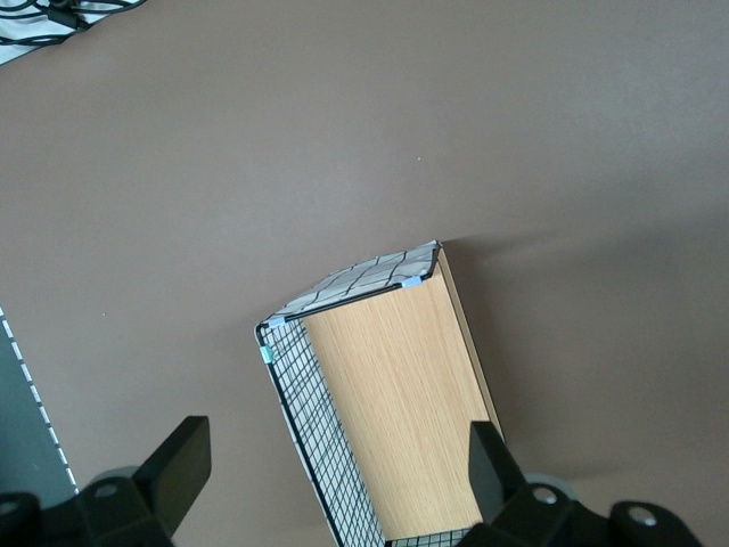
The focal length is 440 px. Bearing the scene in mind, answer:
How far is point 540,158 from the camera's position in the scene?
527 millimetres

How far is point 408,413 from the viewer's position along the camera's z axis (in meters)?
0.479

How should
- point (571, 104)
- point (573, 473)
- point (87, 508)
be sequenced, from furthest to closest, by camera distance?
1. point (573, 473)
2. point (571, 104)
3. point (87, 508)

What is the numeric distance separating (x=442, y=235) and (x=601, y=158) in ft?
0.669

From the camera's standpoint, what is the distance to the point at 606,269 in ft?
1.749

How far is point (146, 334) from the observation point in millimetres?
657

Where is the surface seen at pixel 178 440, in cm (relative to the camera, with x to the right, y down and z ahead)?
(-5.5, 4.6, 12.7)

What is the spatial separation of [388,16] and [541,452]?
0.589 meters

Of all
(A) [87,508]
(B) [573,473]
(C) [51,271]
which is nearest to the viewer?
(A) [87,508]

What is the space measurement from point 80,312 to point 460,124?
61.6 cm

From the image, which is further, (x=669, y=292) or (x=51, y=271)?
(x=51, y=271)

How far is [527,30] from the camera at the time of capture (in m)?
0.505

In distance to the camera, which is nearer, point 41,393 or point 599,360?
point 599,360

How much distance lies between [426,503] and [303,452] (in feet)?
0.585

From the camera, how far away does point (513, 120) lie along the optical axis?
0.526 m

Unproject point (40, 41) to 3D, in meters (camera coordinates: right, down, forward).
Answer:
(-0.446, -0.324, 0.602)

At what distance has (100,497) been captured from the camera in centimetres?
9.6

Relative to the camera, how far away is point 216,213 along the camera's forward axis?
0.609 metres

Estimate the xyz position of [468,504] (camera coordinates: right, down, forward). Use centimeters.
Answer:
(11.7, 26.0, 50.9)

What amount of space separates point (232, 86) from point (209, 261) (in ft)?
0.781

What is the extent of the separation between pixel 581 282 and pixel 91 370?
28.29 inches

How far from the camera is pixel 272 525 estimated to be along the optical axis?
679 millimetres

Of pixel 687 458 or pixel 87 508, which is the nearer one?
pixel 87 508
